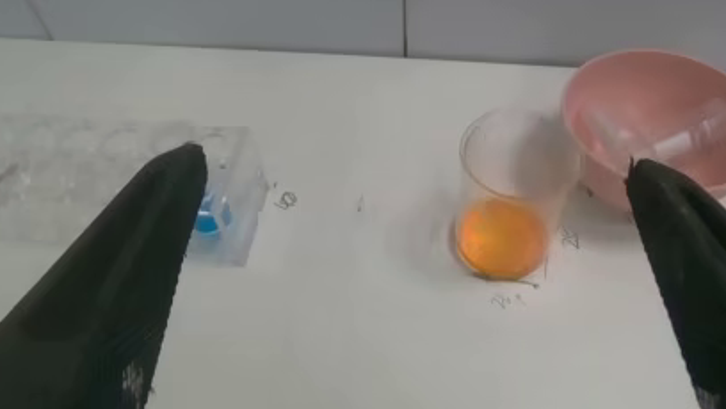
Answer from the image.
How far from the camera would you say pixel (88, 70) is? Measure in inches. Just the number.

24.5

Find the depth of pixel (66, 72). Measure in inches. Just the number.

24.6

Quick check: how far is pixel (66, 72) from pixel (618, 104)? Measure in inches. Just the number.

22.0

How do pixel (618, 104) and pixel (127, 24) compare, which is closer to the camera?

pixel (618, 104)

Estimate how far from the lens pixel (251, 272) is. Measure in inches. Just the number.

17.9

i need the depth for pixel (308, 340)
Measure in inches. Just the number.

16.4

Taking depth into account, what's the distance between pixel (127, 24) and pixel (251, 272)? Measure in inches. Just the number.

13.4

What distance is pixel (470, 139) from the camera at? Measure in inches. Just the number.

15.1

